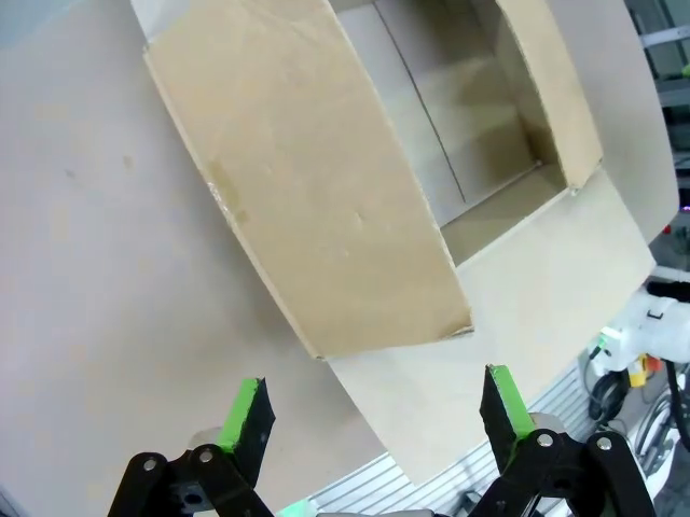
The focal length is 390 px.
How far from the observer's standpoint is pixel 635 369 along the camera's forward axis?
2.302ft

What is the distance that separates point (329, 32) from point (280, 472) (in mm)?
416

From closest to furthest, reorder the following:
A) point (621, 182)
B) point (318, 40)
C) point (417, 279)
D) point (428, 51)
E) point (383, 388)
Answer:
point (318, 40) < point (417, 279) < point (383, 388) < point (428, 51) < point (621, 182)

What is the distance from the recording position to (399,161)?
18.4 centimetres

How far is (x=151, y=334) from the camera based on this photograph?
33.1cm

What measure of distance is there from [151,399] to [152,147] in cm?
23.9

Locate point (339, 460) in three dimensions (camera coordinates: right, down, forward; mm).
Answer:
(-7, 225, 412)

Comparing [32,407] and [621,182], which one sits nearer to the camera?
[32,407]

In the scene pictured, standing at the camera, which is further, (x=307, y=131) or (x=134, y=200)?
(x=134, y=200)

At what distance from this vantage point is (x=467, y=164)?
39.9cm

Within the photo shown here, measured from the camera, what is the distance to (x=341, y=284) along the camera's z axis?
23.1cm

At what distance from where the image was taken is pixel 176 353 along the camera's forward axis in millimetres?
341

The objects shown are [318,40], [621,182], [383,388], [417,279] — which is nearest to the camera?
[318,40]

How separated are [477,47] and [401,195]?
31.1 centimetres

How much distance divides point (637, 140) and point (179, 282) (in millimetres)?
696

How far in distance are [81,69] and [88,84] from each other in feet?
0.063

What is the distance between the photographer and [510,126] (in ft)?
1.345

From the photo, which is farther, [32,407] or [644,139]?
[644,139]

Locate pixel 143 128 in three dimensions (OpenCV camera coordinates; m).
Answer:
(-0.178, -0.120, 0.302)

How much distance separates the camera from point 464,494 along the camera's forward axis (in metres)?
0.672

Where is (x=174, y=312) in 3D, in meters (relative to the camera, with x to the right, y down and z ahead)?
(-0.157, 0.044, 0.335)

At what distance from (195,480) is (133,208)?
11.35 inches

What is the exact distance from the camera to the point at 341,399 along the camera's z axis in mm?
400
